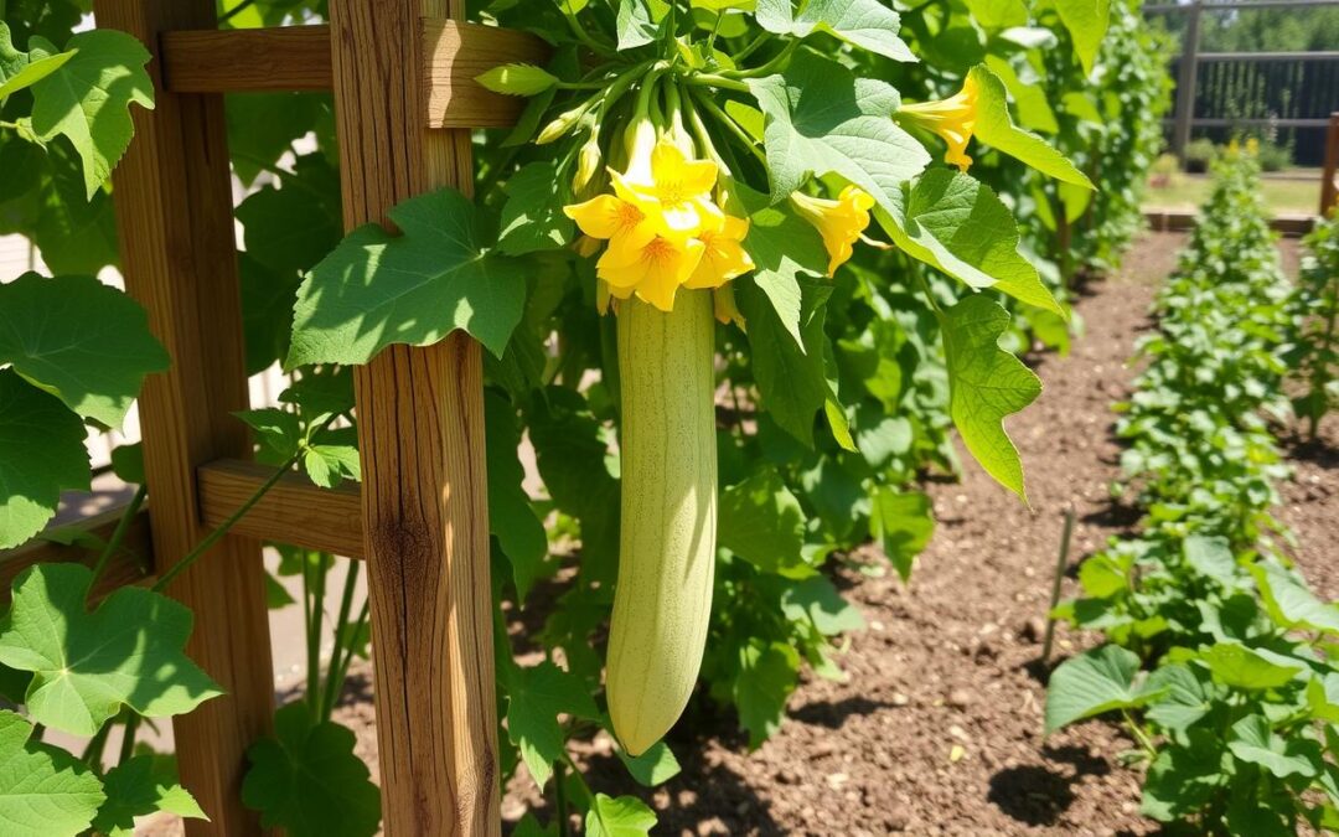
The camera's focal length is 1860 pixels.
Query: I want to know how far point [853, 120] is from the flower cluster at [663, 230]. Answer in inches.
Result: 7.3 in
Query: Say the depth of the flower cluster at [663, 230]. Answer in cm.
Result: 135.5 cm
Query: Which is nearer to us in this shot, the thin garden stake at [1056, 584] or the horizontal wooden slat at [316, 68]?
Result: the horizontal wooden slat
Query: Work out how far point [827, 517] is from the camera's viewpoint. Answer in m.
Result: 2.601 m
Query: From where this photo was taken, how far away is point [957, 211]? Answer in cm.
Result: 150.0 cm
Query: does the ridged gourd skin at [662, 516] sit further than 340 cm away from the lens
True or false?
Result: false
